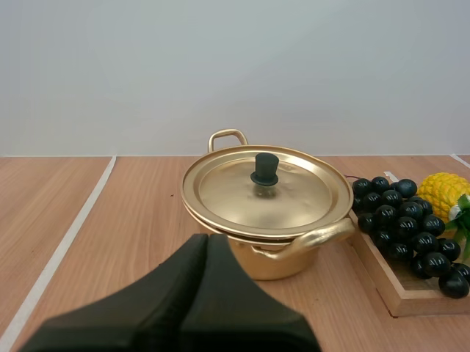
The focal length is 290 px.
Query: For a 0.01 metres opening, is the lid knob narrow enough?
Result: no
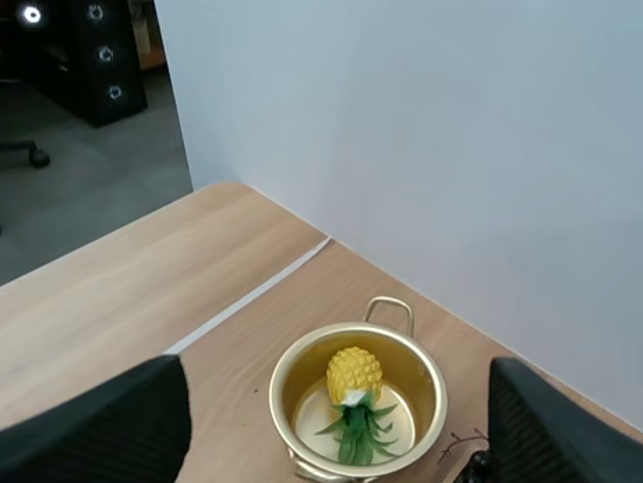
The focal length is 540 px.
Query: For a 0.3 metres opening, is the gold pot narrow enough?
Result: yes
